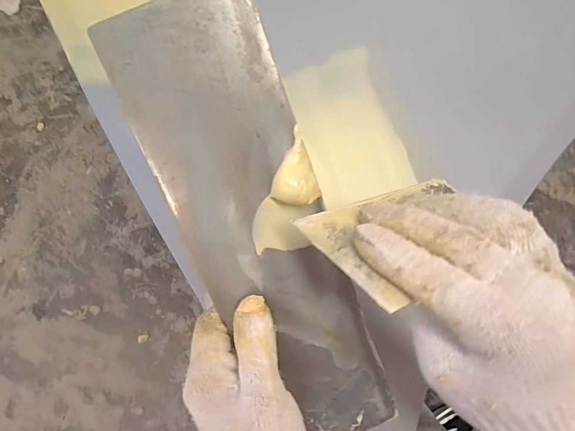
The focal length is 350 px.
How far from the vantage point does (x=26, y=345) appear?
4.028 ft

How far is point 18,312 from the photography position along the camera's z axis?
123.8cm

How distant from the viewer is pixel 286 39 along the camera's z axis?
576 mm

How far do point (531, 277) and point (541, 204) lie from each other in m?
1.59

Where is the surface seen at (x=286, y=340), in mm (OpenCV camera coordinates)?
(-2, 93, 265)

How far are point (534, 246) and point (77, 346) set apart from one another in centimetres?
146.8

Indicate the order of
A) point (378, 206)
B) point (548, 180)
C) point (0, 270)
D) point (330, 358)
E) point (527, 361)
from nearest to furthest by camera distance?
1. point (527, 361)
2. point (378, 206)
3. point (330, 358)
4. point (0, 270)
5. point (548, 180)

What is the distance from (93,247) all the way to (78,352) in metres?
0.39

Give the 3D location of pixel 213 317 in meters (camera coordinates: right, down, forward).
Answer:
(-0.053, 0.072, 0.247)

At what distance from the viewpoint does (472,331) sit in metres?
0.17

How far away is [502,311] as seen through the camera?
0.549ft

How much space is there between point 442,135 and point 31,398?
1.53 m

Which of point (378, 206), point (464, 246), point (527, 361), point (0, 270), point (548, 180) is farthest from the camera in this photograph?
point (548, 180)

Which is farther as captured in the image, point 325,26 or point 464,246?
point 325,26

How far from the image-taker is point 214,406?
0.22 m

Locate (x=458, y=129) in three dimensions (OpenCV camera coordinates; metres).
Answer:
(0.262, -0.134, 0.564)

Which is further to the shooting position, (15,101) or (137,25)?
(15,101)

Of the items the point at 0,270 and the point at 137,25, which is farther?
the point at 0,270

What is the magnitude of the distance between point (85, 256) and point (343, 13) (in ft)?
4.04

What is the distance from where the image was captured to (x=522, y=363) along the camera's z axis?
0.538ft

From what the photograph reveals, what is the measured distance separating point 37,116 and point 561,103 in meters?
1.67

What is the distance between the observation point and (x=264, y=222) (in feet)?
0.79

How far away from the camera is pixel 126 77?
8.06 inches
